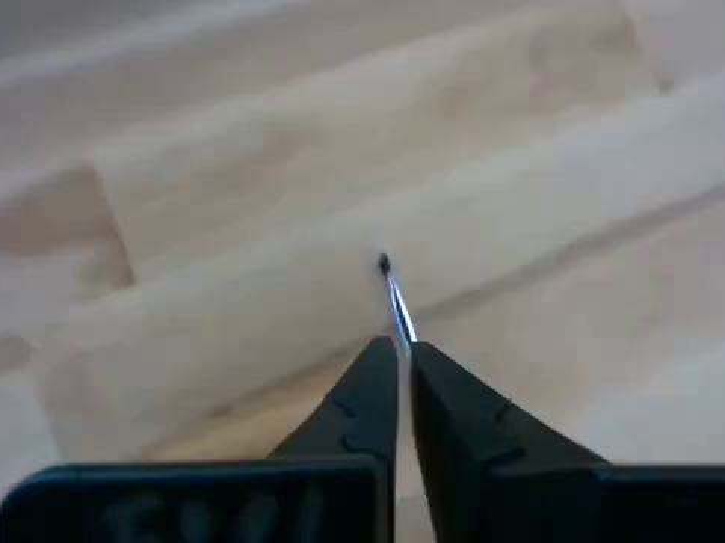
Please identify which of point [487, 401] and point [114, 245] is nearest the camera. point [487, 401]
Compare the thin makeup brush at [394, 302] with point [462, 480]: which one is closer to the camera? point [462, 480]
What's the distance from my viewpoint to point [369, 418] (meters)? ~0.069m
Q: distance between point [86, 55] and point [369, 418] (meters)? ~0.141m
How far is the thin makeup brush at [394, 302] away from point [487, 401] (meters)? ~0.075m
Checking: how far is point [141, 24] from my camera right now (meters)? ~0.148m
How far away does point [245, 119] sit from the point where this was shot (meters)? ~0.149m
